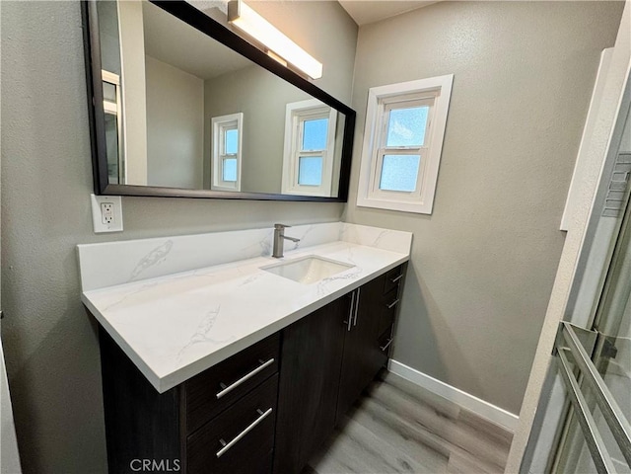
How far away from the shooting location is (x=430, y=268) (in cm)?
180

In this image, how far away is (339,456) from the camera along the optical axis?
4.41ft

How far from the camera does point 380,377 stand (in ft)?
6.46

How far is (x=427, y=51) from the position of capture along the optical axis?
5.48 ft

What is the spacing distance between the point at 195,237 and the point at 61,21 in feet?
2.50

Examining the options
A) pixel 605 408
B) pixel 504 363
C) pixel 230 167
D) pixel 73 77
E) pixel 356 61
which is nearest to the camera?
pixel 605 408

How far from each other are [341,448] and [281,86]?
1972 millimetres

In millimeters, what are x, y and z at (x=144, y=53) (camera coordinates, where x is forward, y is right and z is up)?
(924, -604, 645)

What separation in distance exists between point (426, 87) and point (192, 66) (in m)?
1.39

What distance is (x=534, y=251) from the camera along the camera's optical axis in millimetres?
1467

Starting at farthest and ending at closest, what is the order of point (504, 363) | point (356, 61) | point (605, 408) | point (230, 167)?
1. point (356, 61)
2. point (504, 363)
3. point (230, 167)
4. point (605, 408)

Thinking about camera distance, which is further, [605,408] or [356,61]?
[356,61]

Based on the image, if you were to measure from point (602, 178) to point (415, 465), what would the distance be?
4.89 feet

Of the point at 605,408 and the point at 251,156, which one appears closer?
the point at 605,408

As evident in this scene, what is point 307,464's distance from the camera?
130 cm

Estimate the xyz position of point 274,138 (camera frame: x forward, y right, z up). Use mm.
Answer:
(1524, -238, 571)

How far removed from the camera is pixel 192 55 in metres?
1.05

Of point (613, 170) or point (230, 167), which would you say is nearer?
point (613, 170)

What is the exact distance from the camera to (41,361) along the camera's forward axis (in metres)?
0.83

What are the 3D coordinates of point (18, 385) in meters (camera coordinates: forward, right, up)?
(0.79, -0.90, -0.45)

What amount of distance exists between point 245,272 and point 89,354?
609 mm

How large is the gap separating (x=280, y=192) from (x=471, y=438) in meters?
1.82

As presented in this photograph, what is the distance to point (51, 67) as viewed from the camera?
0.74 m
